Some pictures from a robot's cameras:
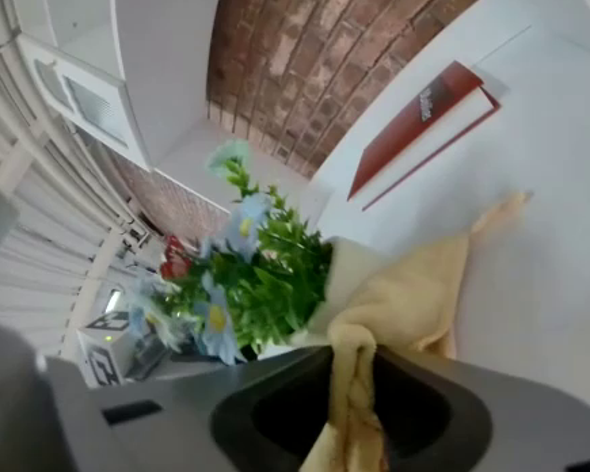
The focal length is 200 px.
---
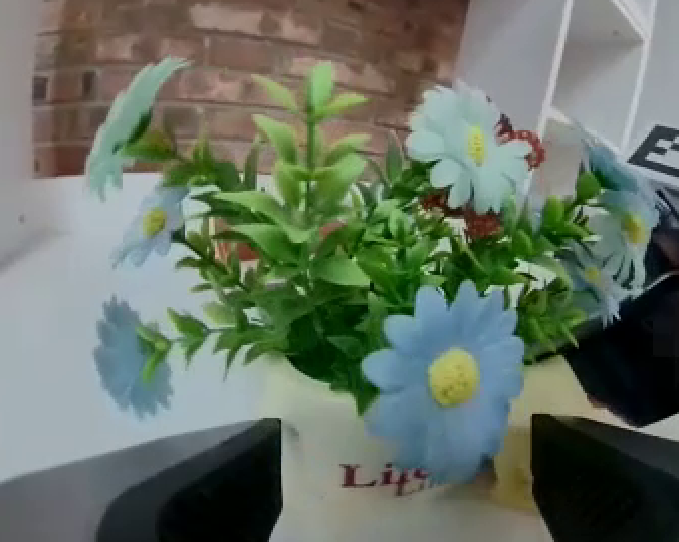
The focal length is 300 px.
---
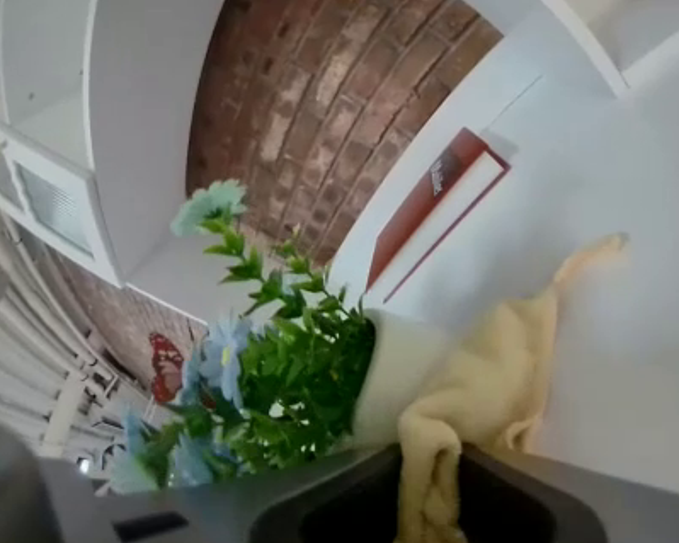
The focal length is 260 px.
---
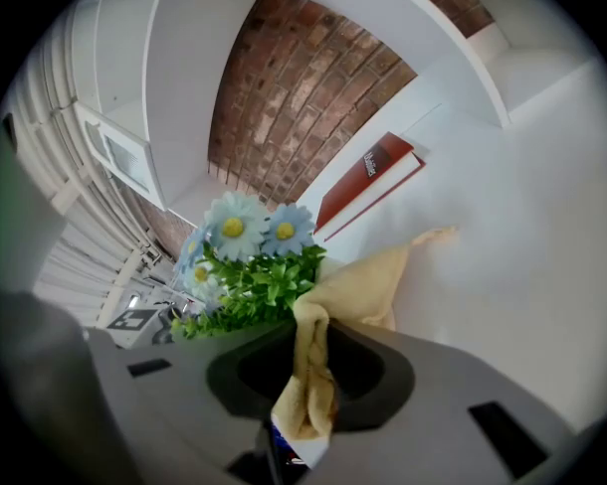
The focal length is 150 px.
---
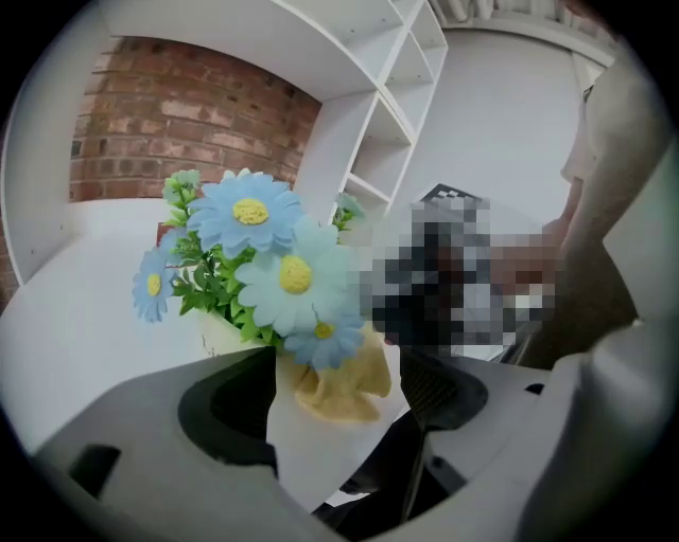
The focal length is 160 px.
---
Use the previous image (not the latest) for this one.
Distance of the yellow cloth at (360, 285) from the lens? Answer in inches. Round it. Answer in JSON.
{"answer_in": 5}

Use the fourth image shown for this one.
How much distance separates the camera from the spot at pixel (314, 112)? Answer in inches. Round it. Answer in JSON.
{"answer_in": 15}

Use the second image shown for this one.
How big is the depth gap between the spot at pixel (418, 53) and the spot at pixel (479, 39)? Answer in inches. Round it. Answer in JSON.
{"answer_in": 4}

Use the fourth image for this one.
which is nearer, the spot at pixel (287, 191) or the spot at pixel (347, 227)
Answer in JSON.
{"answer": "spot at pixel (347, 227)"}

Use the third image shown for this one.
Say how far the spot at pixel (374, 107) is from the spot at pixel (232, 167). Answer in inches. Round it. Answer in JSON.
{"answer_in": 15}

